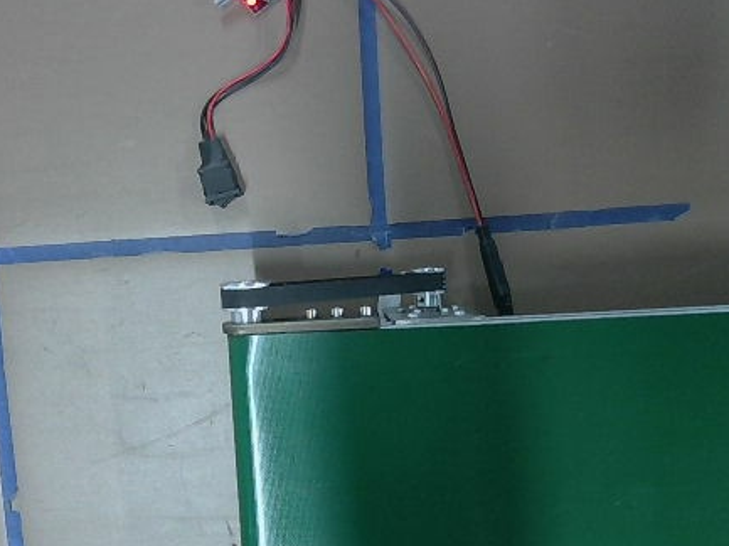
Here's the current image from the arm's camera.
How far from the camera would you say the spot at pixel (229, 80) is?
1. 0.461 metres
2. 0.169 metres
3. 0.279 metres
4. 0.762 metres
1.
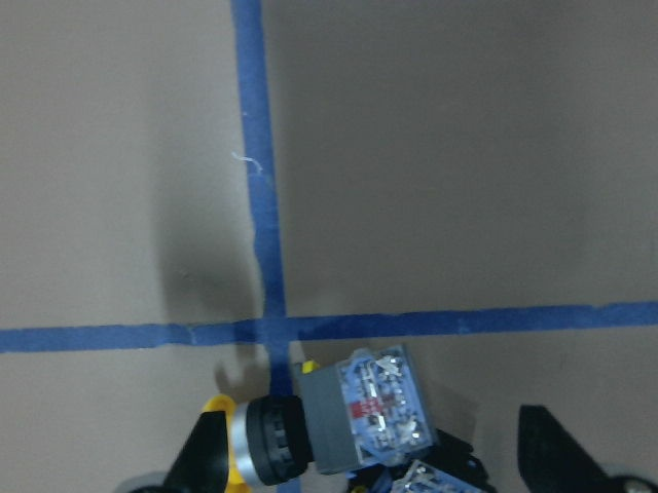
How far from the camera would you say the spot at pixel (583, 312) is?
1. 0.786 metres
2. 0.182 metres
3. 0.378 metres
2.
